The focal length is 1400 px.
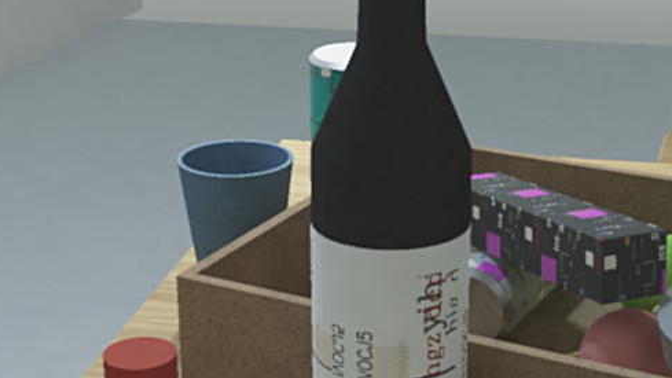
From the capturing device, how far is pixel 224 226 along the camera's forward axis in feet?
3.057

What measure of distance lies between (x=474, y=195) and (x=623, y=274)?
14.5cm

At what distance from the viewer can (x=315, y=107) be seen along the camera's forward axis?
44.58 inches

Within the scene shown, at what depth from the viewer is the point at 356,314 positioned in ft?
2.125

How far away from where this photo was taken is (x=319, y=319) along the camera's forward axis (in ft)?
2.191

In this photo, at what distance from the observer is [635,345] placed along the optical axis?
765 millimetres

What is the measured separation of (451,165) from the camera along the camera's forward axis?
631 millimetres

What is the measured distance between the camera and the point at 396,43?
0.623 metres

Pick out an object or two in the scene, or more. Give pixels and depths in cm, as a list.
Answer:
- cup (232, 195): 92.1 cm

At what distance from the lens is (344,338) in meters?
0.656

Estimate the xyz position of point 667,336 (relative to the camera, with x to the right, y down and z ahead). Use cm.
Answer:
(17.4, 7.7, 73.3)

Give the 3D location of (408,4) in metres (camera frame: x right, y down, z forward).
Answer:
(0.032, -0.081, 0.620)
